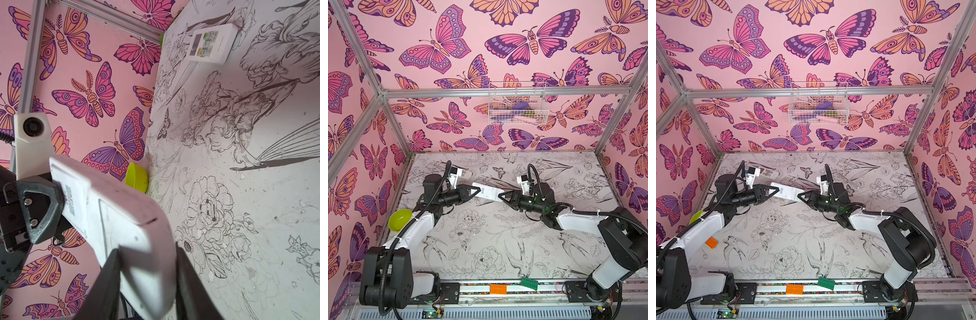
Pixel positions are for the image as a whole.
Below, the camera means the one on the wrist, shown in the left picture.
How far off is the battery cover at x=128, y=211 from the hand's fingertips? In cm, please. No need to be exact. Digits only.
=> 3
